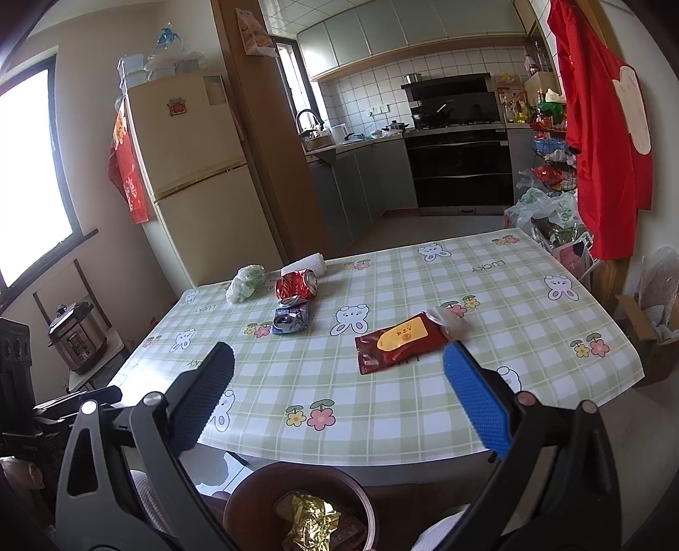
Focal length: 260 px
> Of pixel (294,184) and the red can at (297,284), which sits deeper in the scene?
pixel (294,184)
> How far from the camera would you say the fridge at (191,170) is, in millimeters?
852 mm
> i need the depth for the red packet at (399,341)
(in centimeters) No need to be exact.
40 cm
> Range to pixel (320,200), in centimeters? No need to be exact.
162 cm
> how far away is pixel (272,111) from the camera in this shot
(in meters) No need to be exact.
1.09 m
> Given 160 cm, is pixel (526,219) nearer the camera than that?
yes
